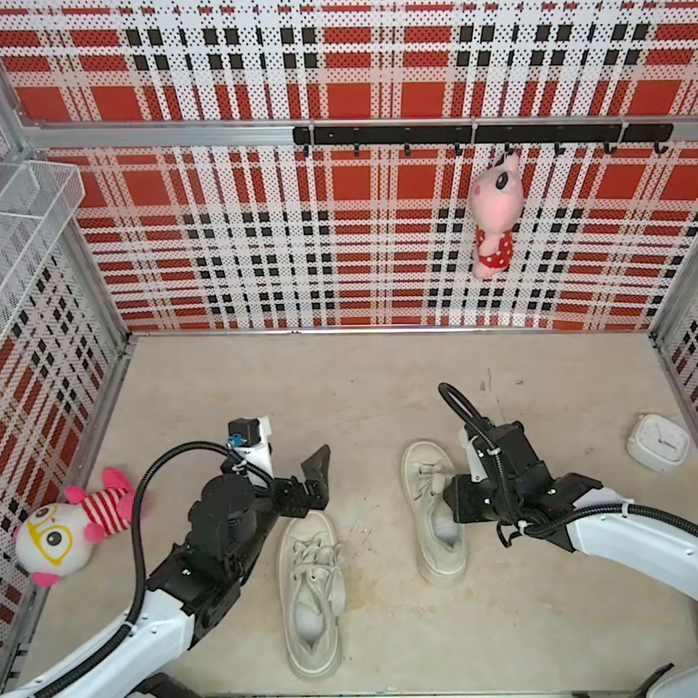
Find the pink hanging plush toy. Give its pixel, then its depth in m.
(496, 200), 0.927 m
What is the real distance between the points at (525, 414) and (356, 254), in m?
0.46
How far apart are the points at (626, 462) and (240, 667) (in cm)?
73.1
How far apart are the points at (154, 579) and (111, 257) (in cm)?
75.5
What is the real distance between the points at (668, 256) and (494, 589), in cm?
73.9
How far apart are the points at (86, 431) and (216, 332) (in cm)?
33.6
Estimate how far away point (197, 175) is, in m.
1.00
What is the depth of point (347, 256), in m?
1.15
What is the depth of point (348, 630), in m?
0.85
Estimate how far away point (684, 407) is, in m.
1.17
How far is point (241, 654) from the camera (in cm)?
82.9
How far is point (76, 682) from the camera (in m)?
0.47
